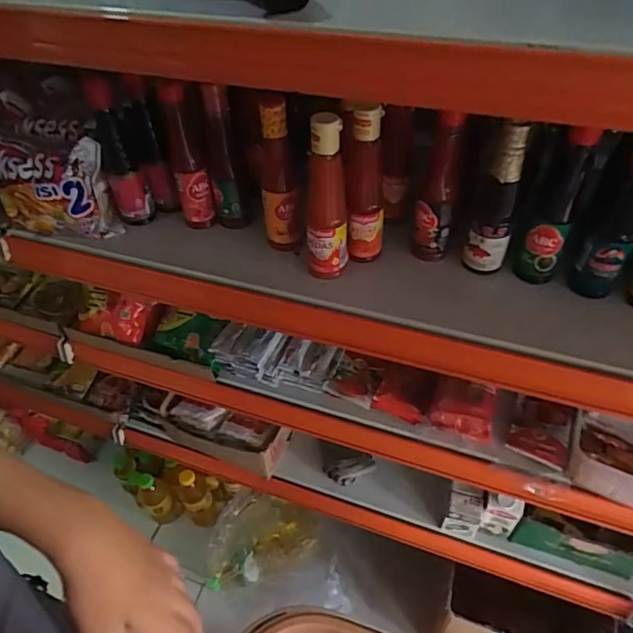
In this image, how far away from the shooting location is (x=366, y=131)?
1.413 ft

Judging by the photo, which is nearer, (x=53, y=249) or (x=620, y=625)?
(x=53, y=249)

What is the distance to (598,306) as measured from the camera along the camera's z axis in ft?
1.614

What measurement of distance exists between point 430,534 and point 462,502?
99mm

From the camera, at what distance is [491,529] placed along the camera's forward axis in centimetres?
75.4

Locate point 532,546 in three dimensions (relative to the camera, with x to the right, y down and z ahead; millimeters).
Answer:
(326, 348, 744)

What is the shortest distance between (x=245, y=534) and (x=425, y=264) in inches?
33.28

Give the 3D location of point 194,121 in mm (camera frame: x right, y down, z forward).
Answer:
(-121, -193, 488)

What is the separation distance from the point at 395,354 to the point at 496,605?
2.836ft

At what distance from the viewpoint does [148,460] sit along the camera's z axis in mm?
1137

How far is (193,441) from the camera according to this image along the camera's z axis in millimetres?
887

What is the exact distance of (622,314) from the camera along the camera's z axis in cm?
48.6

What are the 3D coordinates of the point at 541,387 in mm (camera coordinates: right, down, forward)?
(205, 64, 450)

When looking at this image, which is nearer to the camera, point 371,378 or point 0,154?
point 0,154

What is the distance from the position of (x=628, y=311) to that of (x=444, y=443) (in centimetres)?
25.0

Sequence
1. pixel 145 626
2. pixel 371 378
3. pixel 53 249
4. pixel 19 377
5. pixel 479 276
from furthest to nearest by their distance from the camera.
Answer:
pixel 19 377, pixel 371 378, pixel 53 249, pixel 479 276, pixel 145 626

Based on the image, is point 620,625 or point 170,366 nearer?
point 170,366

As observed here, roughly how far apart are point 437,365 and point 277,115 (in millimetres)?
272

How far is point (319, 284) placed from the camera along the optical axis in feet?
1.669

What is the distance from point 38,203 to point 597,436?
0.689m

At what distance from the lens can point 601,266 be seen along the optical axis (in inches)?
17.87

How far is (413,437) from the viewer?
0.615 metres

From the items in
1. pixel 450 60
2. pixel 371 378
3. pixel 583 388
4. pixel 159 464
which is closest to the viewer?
pixel 450 60
